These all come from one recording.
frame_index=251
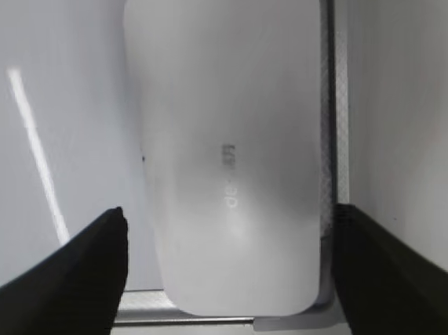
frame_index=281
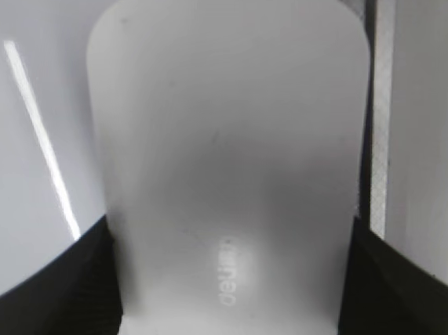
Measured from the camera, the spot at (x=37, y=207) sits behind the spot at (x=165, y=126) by 56mm.
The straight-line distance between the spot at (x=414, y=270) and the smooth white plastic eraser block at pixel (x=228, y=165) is 47mm.
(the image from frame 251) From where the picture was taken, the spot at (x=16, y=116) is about 168mm away.
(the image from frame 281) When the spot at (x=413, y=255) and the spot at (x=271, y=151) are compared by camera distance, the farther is the spot at (x=413, y=255).
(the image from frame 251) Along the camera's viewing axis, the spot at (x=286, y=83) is 123mm out.
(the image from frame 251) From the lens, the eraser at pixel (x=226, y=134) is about 128mm away.
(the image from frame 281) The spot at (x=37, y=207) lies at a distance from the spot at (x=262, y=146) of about 97mm.
